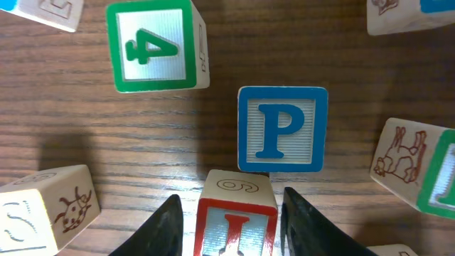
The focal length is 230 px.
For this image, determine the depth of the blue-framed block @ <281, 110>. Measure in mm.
78
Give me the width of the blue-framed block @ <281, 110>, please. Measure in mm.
30
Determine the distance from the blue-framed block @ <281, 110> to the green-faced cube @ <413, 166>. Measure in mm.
54
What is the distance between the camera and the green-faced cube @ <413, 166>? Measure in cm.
8.4
